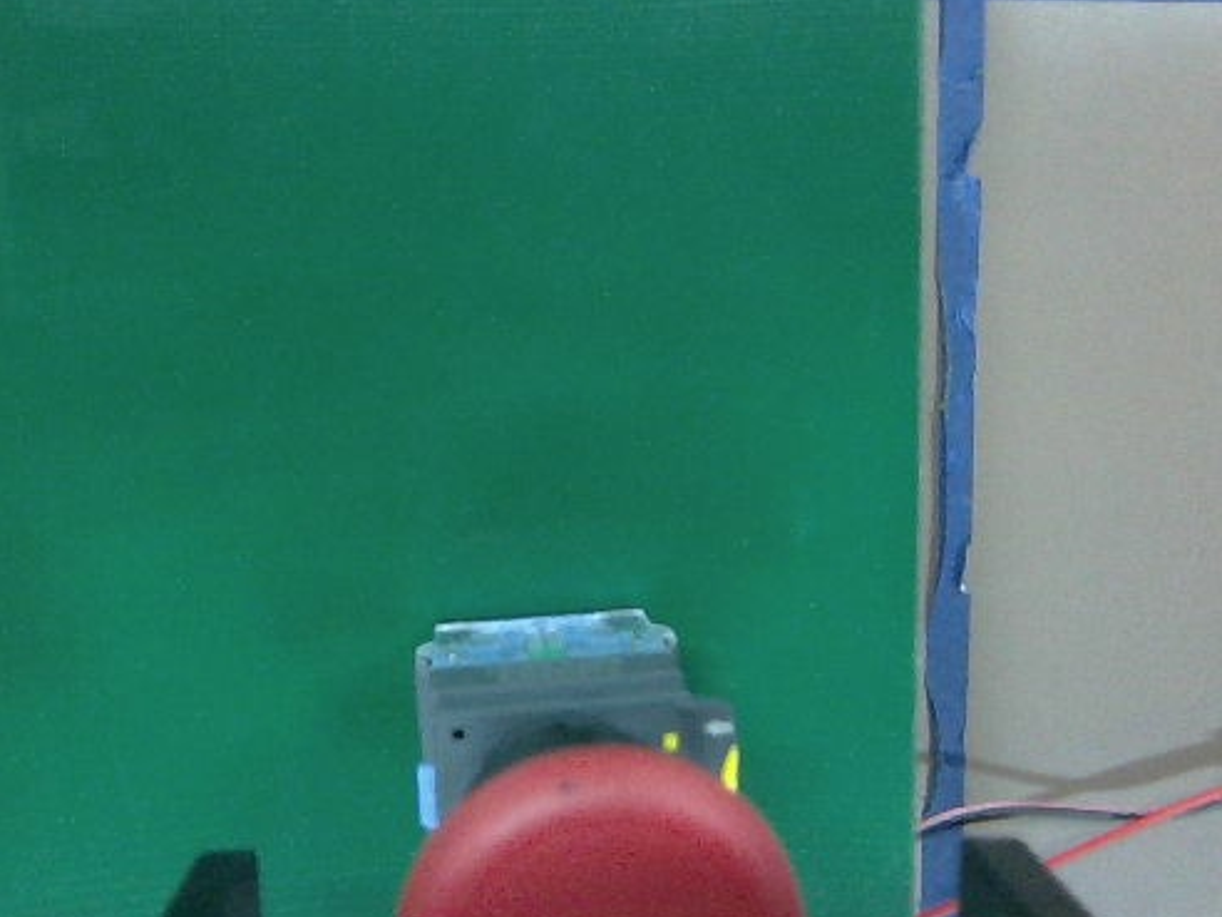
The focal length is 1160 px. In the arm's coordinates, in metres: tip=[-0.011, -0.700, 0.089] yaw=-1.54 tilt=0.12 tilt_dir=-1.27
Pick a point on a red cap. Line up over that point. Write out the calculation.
Red cap: pixel (602, 900)
Going straight down, the gripper lands at: (601, 871)
Gap right in the picture ≈ -0.003 m
Gap up in the picture ≈ 0.003 m
Picture right, in the arm's axes = (cos(yaw), sin(yaw)) = (cos(-1.54), sin(-1.54)) = (0.031, -1.000)
Picture up, in the arm's axes = (-sin(yaw), cos(yaw)) = (1.000, 0.031)
Move = gap right × picture right + gap up × picture up = -0.003 × (0.031, -1.000) + 0.003 × (1.000, 0.031) = (0.003, 0.003) m
Goal = tip + move = (-0.011, -0.700) + (0.003, 0.003) = (-0.008, -0.697) m
Length of the move = √(0.003² + 0.003²) = 0.004 m
Lined up already (within 0.02 m)? 0.004 < 0.02, so yes
